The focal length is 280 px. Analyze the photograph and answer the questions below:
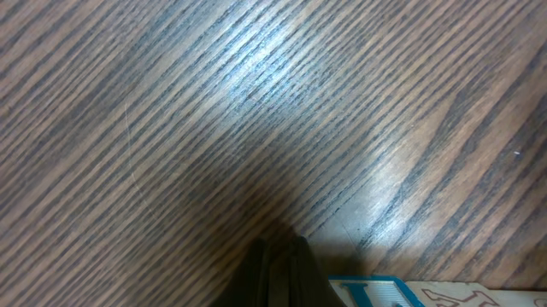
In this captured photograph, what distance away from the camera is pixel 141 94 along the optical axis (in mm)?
94

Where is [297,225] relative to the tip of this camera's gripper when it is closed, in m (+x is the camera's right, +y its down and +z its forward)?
(0.009, -0.009, 0.002)

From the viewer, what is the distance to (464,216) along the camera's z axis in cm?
9.7

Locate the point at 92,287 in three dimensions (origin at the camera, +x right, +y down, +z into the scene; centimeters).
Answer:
(-6.5, 4.8, 9.8)

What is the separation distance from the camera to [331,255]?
98 mm

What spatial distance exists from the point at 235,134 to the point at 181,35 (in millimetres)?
38

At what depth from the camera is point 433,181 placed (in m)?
0.096

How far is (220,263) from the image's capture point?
0.098m

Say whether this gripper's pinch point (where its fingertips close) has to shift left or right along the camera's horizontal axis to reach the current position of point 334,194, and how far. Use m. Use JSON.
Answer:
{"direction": "right", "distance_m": 0.022}

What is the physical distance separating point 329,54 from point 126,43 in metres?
0.069

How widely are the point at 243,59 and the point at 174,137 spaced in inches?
1.40

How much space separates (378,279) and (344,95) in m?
0.066

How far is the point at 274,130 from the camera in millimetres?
95

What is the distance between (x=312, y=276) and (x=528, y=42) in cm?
10.6

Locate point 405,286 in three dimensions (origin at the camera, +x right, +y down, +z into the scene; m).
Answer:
(0.045, 0.045, 0.094)

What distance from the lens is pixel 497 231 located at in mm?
97

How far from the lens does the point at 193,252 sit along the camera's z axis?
0.320 ft

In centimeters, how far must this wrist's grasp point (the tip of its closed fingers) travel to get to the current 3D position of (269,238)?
0.5

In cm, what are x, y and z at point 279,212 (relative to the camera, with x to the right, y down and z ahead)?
(0.2, 2.0, 9.7)

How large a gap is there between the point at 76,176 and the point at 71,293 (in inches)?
1.68

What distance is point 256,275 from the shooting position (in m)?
0.070
